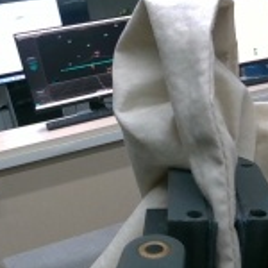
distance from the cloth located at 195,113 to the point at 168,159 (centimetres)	2.0
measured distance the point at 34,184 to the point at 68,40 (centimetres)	77.3
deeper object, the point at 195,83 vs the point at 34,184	point at 34,184
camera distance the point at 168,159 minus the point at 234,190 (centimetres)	2.0
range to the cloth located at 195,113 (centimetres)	9.6
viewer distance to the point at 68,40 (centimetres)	195.7
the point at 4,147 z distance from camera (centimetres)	157.5
